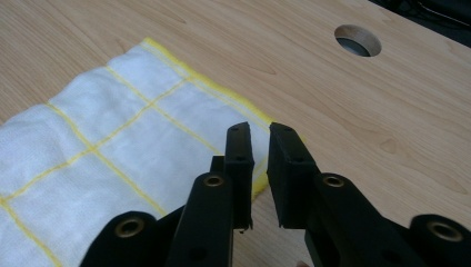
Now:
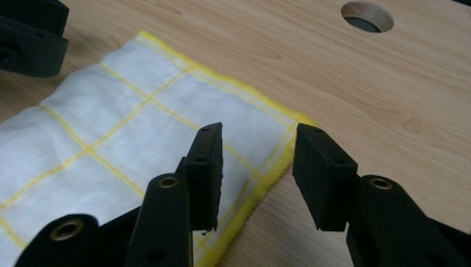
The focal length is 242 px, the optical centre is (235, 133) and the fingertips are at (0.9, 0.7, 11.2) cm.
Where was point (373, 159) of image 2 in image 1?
[351, 174]
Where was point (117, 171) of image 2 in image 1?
[118, 171]
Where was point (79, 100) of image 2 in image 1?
[85, 101]
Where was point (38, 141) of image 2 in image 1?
[46, 138]
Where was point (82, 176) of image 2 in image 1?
[86, 173]
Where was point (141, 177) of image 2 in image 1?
[140, 177]
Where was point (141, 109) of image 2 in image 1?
[143, 114]
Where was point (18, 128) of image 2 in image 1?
[27, 124]
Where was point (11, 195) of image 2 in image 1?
[19, 187]
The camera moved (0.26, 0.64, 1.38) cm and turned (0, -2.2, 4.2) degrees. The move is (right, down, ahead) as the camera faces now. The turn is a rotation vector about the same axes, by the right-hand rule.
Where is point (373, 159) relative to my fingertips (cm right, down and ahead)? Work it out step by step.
In image 1: (351, 174)
Lens distortion: small
Corrected for the turn = (351, 174) rotated by (0, 2.2, -4.2) degrees = (365, 166)
Parallax in x = 365 − 373 = -8 px, too small to triangulate
Depth ≈ 15.0 cm
Right of the camera = (x − centre x) × depth ÷ focal length = (373 − 235) × 15.0 ÷ 242 = 8.6 cm
Down from the camera = (y − centre y) × depth ÷ focal length = (159 − 133) × 15.0 ÷ 242 = 1.6 cm
Offset = (right, down, depth) − fingertips = (8.6, 1.6, 15.0) − (0.9, 0.7, 11.2) = (7.7, 0.9, 3.8) cm
Between the fingers? no
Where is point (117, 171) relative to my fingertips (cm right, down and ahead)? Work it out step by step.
In image 1: (118, 171)
Lens distortion: small
Corrected for the turn = (118, 171) rotated by (0, 2.2, -4.2) degrees = (132, 178)
Parallax in x = 132 − 117 = 15 px
Pixels from centre = 132 − 235 = -103 px
Depth = (focal length × move right − pixels from centre × move ahead) ÷ parallax = (242 × 0.26 − (-103) × 1.38) ÷ 15 = (62.92 − (-142.14)) ÷ 15 = 205.06 ÷ 15 = 13.7 cm
Right of the camera = (x − centre x) × depth ÷ focal length = (117 − 235) × 13.7 ÷ 242 = -6.7 cm
Down from the camera = (y − centre y) × depth ÷ focal length = (171 − 133) × 13.7 ÷ 242 = 2.2 cm
Offset = (right, down, depth) − fingertips = (-6.7, 2.2, 13.7) − (0.9, 0.7, 11.2) = (-7.6, 1.5, 2.5) cm
Between the fingers? no
